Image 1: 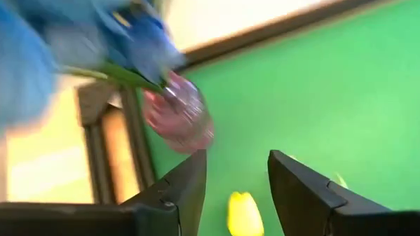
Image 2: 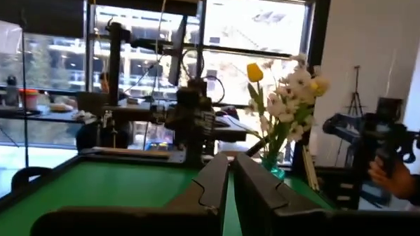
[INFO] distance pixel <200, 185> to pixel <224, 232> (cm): 43
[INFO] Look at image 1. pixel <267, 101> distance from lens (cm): 31
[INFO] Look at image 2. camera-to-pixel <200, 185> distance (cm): 7
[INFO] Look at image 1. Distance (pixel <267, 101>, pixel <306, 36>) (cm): 12
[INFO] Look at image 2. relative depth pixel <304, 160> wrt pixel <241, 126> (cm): -62
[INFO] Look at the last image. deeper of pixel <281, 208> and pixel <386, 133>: pixel <386, 133>
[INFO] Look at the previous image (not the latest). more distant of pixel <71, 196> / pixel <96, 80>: pixel <96, 80>
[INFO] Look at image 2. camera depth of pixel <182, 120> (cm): 59
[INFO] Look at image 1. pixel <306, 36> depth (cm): 34
